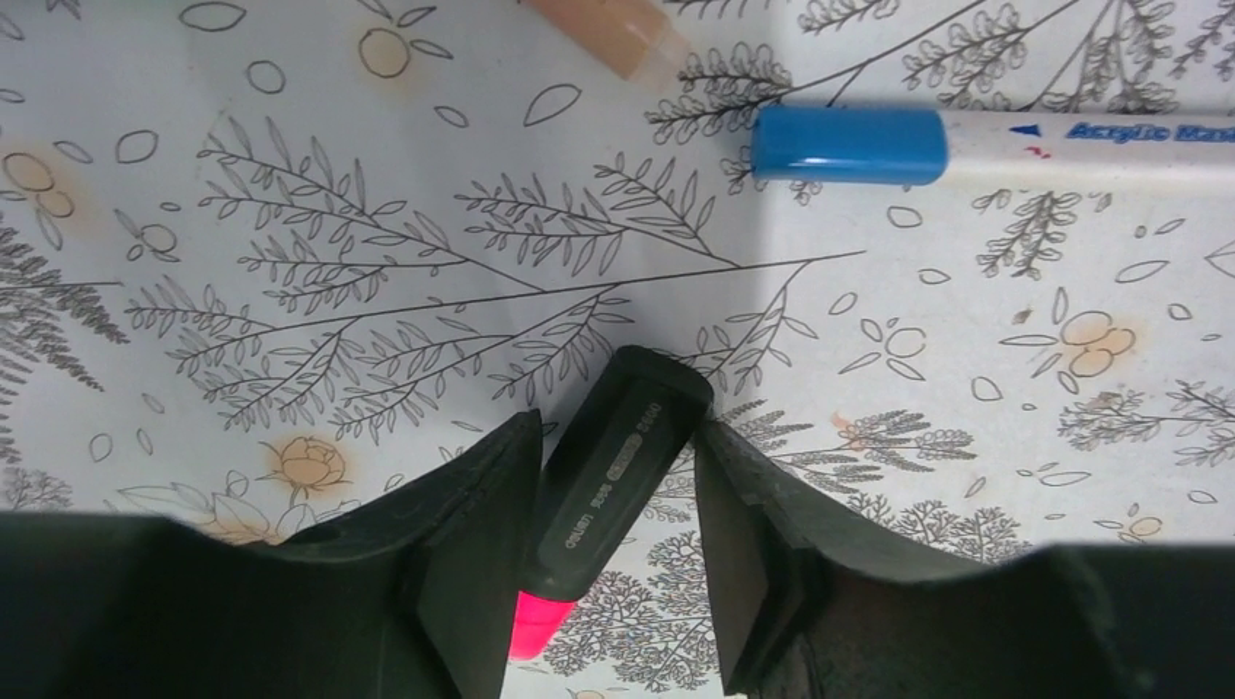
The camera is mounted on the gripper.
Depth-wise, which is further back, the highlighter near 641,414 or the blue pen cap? the highlighter
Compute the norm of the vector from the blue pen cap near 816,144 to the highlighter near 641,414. 65 millimetres
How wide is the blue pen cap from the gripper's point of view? 12 millimetres
